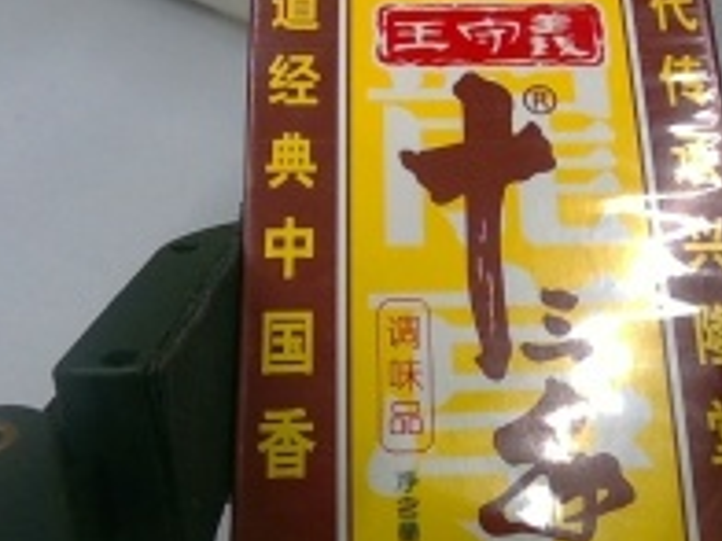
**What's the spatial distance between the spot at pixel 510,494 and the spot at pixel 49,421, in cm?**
Roughly 4.5 cm.

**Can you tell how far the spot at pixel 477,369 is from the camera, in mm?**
Roughly 86 mm.

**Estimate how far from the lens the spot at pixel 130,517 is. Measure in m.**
Roughly 0.076 m.

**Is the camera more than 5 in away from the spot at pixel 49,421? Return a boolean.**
False

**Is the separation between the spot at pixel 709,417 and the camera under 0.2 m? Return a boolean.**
True

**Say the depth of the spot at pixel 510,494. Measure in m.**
Roughly 0.080 m.

